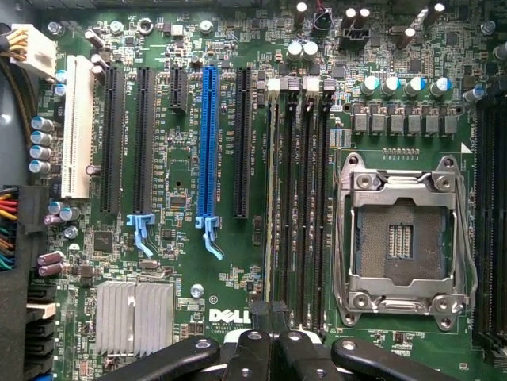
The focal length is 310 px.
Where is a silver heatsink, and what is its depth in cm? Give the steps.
Location: (135, 311)
Opposite edges: (97, 317), (173, 320)
Span in pixels = sqrt((173 - 97)^2 + (320 - 317)^2) = 76 px
True span ≈ 4.5 cm
Depth = focal length * true span / span in pixels = 310 * 4.5 / 76 = 18.4 cm
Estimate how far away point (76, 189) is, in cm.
18.7
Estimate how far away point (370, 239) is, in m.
0.19
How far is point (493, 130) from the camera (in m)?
0.18
